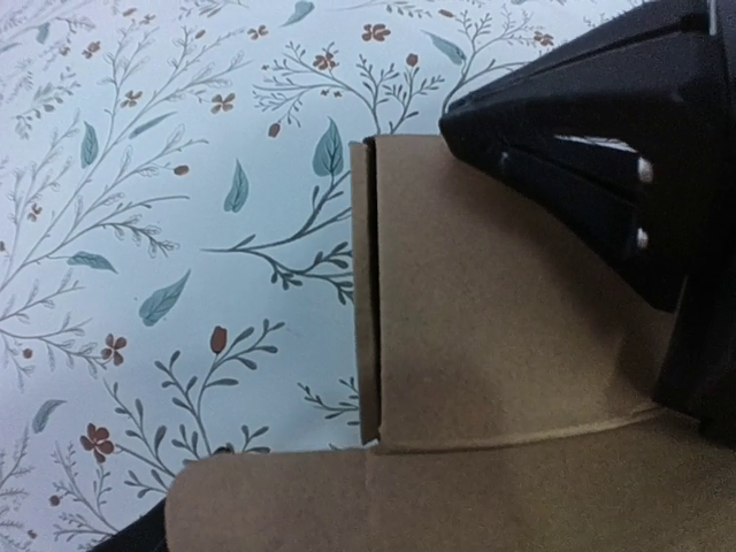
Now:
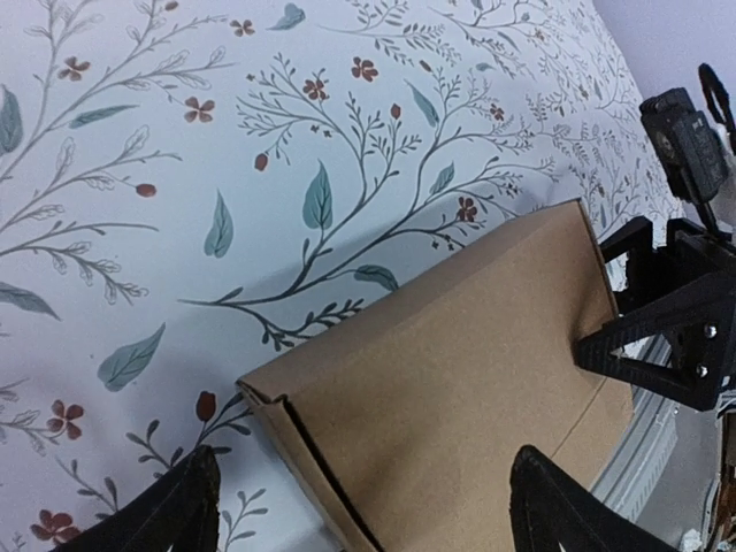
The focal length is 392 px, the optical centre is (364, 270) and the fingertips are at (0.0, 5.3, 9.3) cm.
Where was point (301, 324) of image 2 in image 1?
[310, 264]
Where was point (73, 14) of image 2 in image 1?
[129, 62]
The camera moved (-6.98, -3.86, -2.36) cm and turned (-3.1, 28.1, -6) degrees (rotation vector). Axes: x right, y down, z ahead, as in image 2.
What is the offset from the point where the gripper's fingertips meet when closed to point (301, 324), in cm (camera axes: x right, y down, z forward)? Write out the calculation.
Same point in image 1: (310, 264)
Lens distortion: small
Corrected for the turn = (310, 264) rotated by (3.1, -28.1, 6) degrees = (82, 220)
Parallax in x = 82 - 301 = -219 px
Pixels from centre = 82 - 364 = -282 px
Depth = (focal length * move right - pixels from centre * move ahead) / parallax = (392 * (-6.98) - (-282) * (-2.36)) / (-219) = (-2736.16 - 665.52) / (-219) = -3401.68 / (-219) = 15.5 cm
Right of the camera = (x - centre x) * depth / focal length = (301 - 364) * 15.5 / 392 = -2.5 cm
Down from the camera = (y - centre y) * depth / focal length = (324 - 270) * 15.5 / 392 = 2.1 cm
Offset = (right, down, depth) - fingertips = (-2.5, 2.1, 15.5) - (0.0, 5.3, 9.3) = (-2.5, -3.2, 6.2) cm
Between the fingers? no
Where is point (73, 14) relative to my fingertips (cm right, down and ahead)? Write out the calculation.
Same point in image 1: (129, 62)
Lens distortion: large, but it has little effect on this depth
Corrected for the turn = (129, 62) rotated by (3.1, -28.1, 6) degrees = (-263, -171)
Parallax in x = -263 - 73 = -336 px
Pixels from centre = -263 - 364 = -627 px
Depth = (focal length * move right - pixels from centre * move ahead) / parallax = (392 * (-6.98) - (-627) * (-2.36)) / (-336) = (-2736.16 - 1479.72) / (-336) = -4215.88 / (-336) = 12.5 cm
Right of the camera ≈ -14.1 cm
Down from the camera ≈ -12.4 cm
Offset = (right, down, depth) - fingertips = (-14.1, -12.4, 12.5) - (0.0, 5.3, 9.3) = (-14.1, -17.7, 3.2) cm
Between the fingers? no
